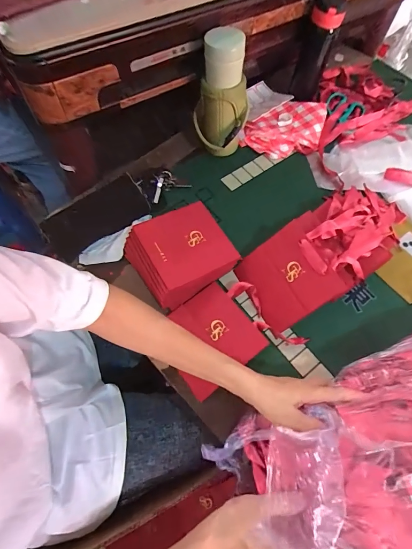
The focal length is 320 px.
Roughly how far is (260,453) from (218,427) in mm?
102

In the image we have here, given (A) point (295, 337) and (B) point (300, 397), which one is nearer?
(B) point (300, 397)

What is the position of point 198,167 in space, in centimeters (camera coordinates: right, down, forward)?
(-1.6, -22.8, 67.8)

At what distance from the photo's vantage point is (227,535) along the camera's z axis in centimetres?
36.2

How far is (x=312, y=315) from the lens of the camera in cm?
56.6

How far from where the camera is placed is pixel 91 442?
50.9 centimetres

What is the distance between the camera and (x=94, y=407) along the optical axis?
1.778 feet

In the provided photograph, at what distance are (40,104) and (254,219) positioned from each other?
0.423 meters

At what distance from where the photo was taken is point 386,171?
67.3 cm

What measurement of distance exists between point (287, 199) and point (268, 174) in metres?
0.074

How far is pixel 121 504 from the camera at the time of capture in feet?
1.704

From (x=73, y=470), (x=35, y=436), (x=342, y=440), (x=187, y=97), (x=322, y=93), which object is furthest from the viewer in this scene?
(x=322, y=93)

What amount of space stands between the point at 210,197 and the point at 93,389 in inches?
17.06

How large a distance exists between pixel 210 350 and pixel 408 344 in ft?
0.918

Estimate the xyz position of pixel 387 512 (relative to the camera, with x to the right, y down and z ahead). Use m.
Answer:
(0.188, 0.247, 0.332)

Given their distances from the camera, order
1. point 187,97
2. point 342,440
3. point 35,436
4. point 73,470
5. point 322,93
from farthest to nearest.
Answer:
point 322,93 → point 187,97 → point 73,470 → point 35,436 → point 342,440

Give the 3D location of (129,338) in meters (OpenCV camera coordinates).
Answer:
(-0.097, 0.081, 0.406)

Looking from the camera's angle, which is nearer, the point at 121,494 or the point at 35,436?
the point at 35,436

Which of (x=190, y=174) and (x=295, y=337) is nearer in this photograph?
(x=295, y=337)

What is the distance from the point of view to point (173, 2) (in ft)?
1.650

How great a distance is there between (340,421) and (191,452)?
25.9 cm

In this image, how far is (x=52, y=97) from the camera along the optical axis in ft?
1.609

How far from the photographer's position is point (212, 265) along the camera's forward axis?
1.750ft
